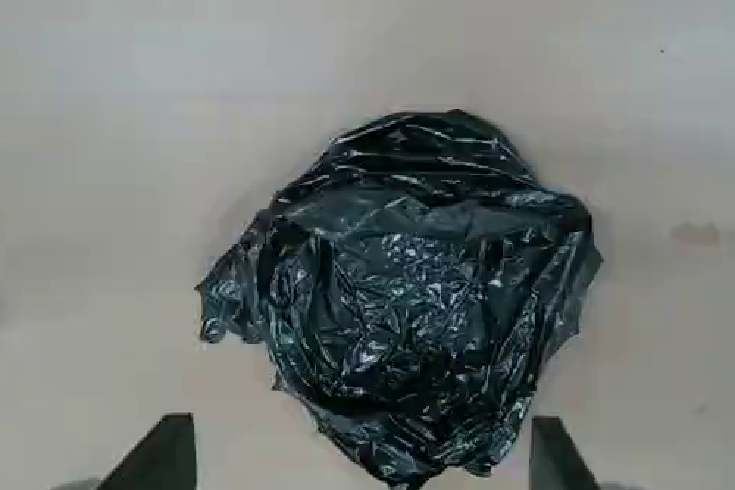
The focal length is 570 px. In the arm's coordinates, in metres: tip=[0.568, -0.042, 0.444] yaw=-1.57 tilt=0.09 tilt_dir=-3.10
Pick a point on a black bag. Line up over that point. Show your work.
Black bag: pixel (412, 280)
Spot straight below the gripper: (391, 221)
Error right in the image ~ 0.019 m
Error up in the image ~ -0.087 m
Image right, in the arm's axes = (cos(yaw), sin(yaw)) = (cos(-1.57), sin(-1.57)) = (0.001, -1.000)
Image up, in the arm's axes = (-sin(yaw), cos(yaw)) = (1.000, 0.001)
Move = error right * image right + error up * image up = 0.019 * (0.001, -1.000) + (-0.087) * (1.000, 0.001) = (-0.087, -0.019) m
Goal = tip + move = (0.568, -0.042) + (-0.087, -0.019) = (0.481, -0.061) m
Length of the move = sqrt((-0.087)**2 + (-0.019)**2) = 0.089 m
Lined up before the move (within 0.02 m)? 0.089 >= 0.02, so no
